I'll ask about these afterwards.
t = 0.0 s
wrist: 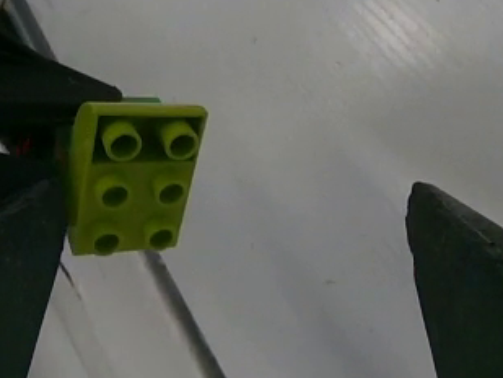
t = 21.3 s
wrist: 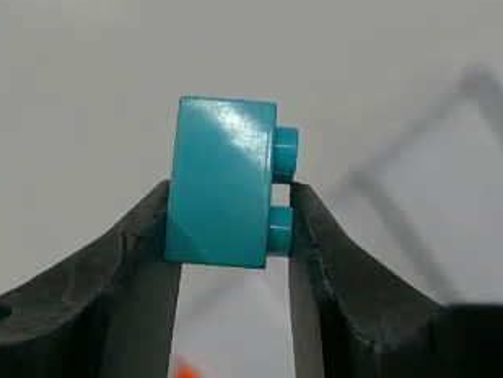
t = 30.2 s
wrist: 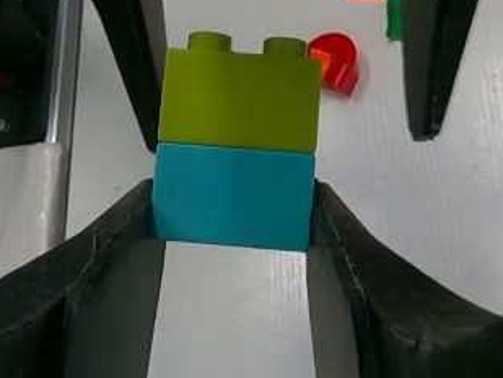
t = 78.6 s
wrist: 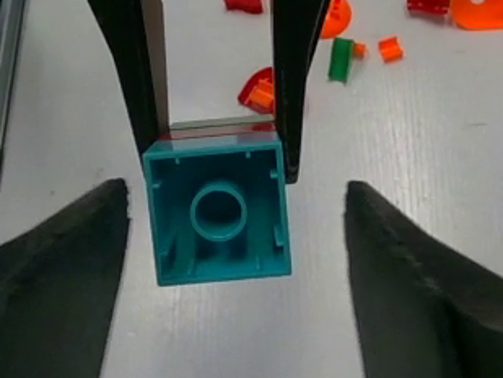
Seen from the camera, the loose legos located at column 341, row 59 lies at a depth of 19.6 in.
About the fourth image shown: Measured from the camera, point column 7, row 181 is 20.8 in away.
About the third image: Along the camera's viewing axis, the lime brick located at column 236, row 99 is 4.9 in out.
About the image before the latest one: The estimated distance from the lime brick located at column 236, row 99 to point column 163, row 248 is 1.5 in.
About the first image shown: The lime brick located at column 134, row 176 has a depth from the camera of 6.8 in.
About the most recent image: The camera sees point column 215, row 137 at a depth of 6.4 in.
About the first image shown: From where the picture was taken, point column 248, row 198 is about 15.6 in away.
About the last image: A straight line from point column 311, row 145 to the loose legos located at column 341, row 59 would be 2.9 in long.
